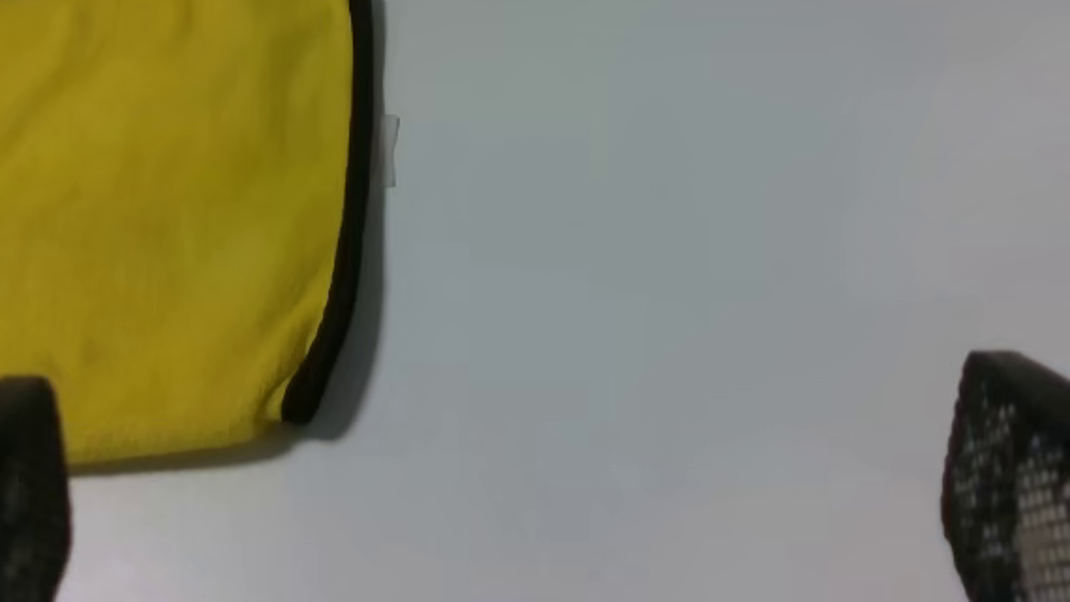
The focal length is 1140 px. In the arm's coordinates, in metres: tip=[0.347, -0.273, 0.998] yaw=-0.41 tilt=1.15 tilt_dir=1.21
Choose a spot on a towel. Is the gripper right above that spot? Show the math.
Towel: pixel (111, 190)
Going straight down, the gripper lands: below the image
Gap right in the image ≈ -0.163 m
Gap up in the image ≈ 0.250 m
Image right, in the arm's axes = (cos(yaw), sin(yaw)) = (cos(-0.41), sin(-0.41)) = (0.917, -0.399)
Image up, in the arm's axes = (-sin(yaw), cos(yaw)) = (0.399, 0.917)
Move = gap right × image right + gap up × image up = -0.163 × (0.917, -0.399) + 0.250 × (0.399, 0.917) = (-0.050, 0.294) m
New position = tip + move = (0.347, -0.273) + (-0.050, 0.294) = (0.297, 0.021) m
Length of the move = √((-0.050)² + 0.294²) = 0.298 m
Lined up (within 0.02 m)? 0.298 ≥ 0.02, so no
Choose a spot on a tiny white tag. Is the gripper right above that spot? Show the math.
Tiny white tag: pixel (391, 145)
Going straight down, the gripper lands: below the image
Gap right in the image ≈ -0.051 m
Gap up in the image ≈ 0.275 m
Image right, in the arm's axes = (cos(yaw), sin(yaw)) = (cos(-0.41), sin(-0.41)) = (0.917, -0.399)
Image up, in the arm's axes = (-sin(yaw), cos(yaw)) = (0.399, 0.917)
Move = gap right × image right + gap up × image up = -0.051 × (0.917, -0.399) + 0.275 × (0.399, 0.917) = (0.063, 0.273) m
New position = tip + move = (0.347, -0.273) + (0.063, 0.273) = (0.410, 0.000) m
Length of the move = √(0.063² + 0.273²) = 0.280 m
Lined up (within 0.02 m)? 0.280 ≥ 0.02, so no
